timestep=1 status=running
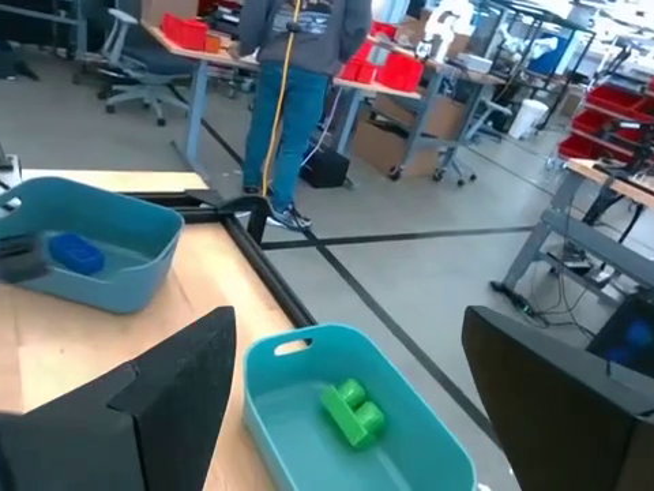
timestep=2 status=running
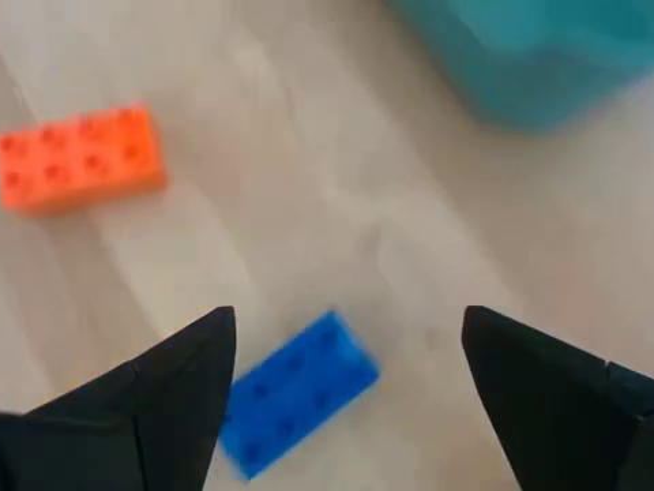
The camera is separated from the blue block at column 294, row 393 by 0.16 metres.
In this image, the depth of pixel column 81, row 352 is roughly 0.18 metres.
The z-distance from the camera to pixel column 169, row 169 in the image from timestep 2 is 0.20 metres.
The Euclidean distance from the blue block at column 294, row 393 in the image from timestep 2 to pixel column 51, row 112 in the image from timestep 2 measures 0.17 metres.
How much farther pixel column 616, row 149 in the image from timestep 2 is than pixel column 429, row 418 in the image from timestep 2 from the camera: 0.03 metres.
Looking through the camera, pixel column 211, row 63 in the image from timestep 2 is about 0.21 metres away.
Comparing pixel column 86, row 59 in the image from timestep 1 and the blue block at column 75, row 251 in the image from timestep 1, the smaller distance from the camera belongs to the blue block at column 75, row 251 in the image from timestep 1.
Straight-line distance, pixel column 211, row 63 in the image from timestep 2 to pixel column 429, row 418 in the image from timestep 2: 0.19 metres.
